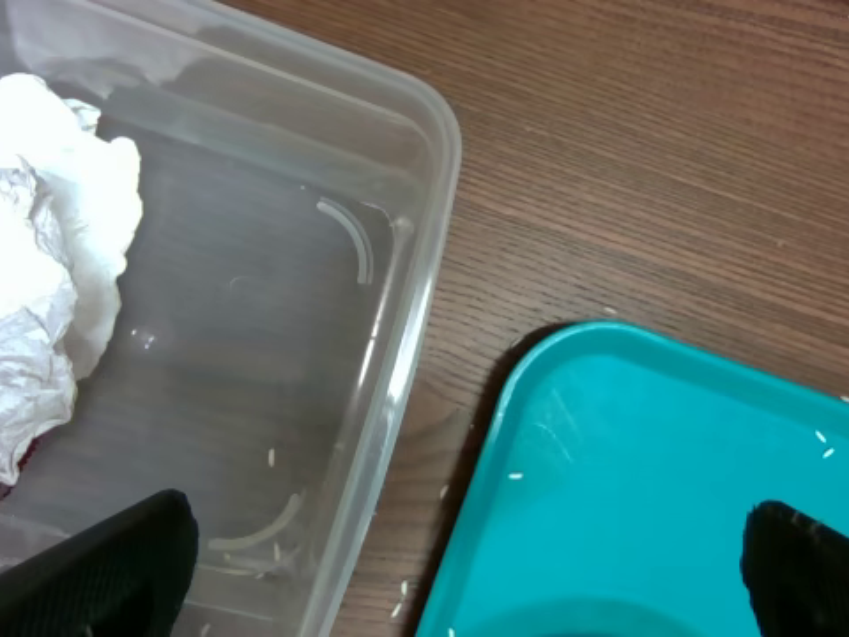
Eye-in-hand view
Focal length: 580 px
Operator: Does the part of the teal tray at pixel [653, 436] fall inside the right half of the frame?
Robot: yes
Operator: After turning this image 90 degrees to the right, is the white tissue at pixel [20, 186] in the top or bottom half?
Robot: top
